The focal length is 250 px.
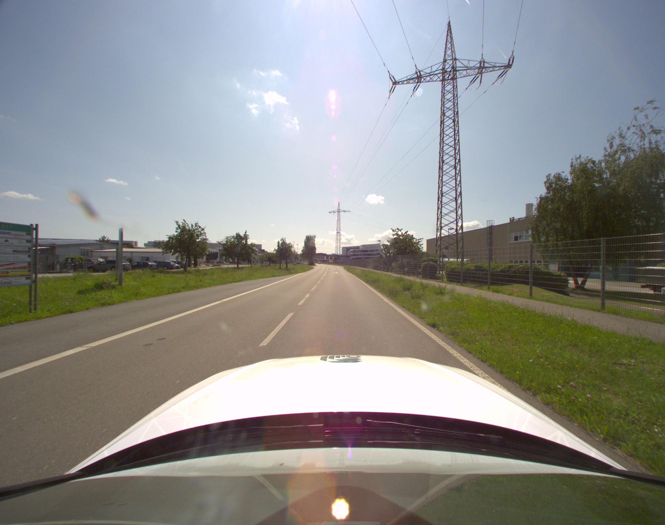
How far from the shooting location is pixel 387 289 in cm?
1292

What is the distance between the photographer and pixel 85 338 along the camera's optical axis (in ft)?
17.4

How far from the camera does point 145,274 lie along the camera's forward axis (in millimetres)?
19948

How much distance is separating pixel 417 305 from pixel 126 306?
34.1ft

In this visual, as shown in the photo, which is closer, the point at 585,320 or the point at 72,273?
the point at 585,320

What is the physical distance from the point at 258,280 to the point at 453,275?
16.6 meters

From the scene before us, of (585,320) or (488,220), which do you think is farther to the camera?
(488,220)

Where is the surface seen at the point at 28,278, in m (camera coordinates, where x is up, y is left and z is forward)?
(-0.51, 9.34, 7.53)

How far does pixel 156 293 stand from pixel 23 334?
7208mm

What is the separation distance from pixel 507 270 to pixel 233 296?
16114 millimetres

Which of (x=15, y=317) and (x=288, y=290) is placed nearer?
(x=15, y=317)

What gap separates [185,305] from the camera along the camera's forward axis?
30.5ft

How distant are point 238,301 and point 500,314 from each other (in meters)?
9.02

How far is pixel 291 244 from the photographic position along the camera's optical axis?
45732 millimetres

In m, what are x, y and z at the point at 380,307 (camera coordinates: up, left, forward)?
(-1.51, -1.43, 8.18)

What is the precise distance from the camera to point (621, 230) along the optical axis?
1561cm

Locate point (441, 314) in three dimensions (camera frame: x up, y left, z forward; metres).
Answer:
(-1.44, -2.83, 6.71)

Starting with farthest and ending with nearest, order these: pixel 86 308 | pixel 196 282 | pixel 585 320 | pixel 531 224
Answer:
pixel 531 224 → pixel 196 282 → pixel 86 308 → pixel 585 320

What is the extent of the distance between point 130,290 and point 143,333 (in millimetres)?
8858

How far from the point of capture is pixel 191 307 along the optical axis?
889 cm

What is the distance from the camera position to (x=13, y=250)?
23.6ft

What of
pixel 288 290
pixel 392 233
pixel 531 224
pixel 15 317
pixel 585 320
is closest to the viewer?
pixel 585 320

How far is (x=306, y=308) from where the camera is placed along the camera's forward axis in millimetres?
8354
